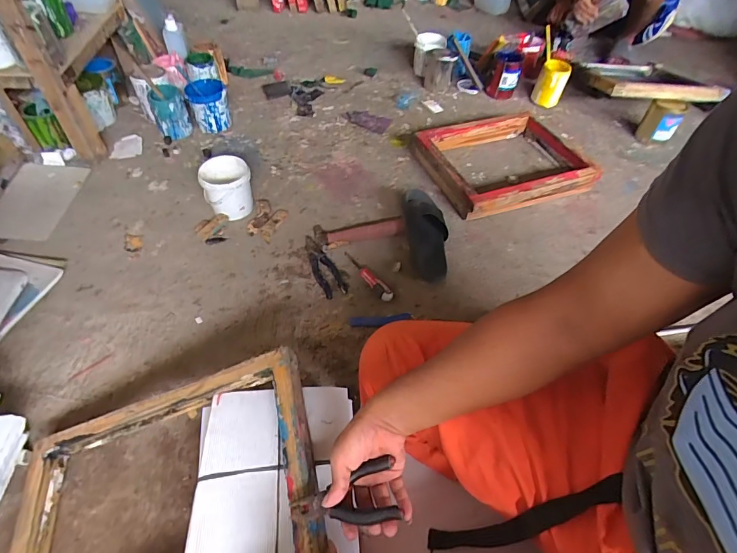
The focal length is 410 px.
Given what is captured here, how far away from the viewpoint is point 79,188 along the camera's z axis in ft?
3.521

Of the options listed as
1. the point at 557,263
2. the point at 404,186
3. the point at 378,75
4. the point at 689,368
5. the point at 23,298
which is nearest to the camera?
the point at 689,368

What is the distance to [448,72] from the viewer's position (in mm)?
1375

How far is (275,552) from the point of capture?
0.517 meters

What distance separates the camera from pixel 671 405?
0.341m

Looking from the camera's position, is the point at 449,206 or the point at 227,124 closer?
the point at 449,206

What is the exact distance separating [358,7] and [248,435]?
181.0 centimetres

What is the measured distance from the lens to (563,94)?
1.377 metres

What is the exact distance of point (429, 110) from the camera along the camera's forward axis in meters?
1.371

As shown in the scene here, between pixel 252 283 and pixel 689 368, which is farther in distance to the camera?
pixel 252 283

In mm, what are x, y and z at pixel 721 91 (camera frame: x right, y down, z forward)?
(1014, -530, 1182)

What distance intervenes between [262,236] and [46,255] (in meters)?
0.475

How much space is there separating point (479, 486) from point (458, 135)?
988mm

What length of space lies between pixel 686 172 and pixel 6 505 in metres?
0.963

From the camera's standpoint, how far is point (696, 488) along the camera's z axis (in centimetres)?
31.0

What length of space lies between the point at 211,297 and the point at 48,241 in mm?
411

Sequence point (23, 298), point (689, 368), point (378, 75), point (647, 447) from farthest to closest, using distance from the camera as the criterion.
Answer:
point (378, 75), point (23, 298), point (647, 447), point (689, 368)

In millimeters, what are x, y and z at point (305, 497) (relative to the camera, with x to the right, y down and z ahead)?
(-79, 278, 518)

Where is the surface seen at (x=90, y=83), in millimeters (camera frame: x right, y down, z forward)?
(-796, -552, 1177)

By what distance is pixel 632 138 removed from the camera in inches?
51.32

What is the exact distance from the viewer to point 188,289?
916mm

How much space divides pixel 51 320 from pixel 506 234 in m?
1.053

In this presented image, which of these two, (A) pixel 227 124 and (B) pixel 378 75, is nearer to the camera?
(A) pixel 227 124
